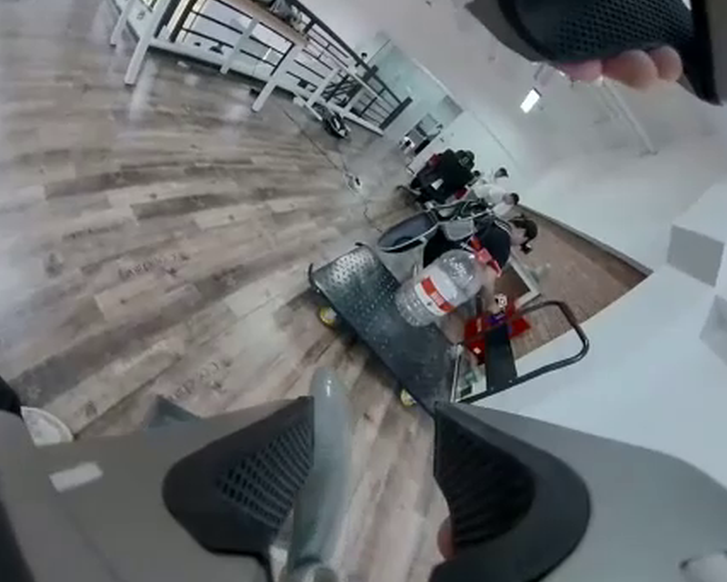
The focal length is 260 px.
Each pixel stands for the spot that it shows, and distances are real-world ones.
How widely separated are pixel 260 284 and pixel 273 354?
1.460m

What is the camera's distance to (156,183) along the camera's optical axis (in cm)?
430.0

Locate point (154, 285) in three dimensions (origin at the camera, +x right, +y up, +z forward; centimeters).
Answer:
(-317.8, 4.6, 333.8)

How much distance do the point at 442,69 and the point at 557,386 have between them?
2580.5 cm

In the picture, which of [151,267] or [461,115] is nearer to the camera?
[151,267]

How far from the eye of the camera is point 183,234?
4233 millimetres

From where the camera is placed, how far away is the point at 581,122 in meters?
14.698

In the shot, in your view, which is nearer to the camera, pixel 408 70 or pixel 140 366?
pixel 140 366

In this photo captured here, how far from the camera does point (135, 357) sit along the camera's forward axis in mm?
2658

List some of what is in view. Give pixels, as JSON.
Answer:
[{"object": "dustpan", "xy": [314, 506]}, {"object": "water bottle", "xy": [439, 291]}, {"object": "black flat cart", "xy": [381, 304]}]

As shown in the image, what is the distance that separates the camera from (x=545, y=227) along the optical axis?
14.694m

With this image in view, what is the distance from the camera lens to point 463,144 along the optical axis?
22473 mm

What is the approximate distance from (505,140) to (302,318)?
88.266ft

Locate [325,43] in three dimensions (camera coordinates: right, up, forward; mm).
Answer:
(-2795, 17293, 13677)

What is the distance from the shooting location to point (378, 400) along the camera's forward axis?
16.924ft

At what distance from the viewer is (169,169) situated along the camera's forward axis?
477.6cm

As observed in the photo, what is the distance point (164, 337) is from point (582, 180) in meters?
23.298
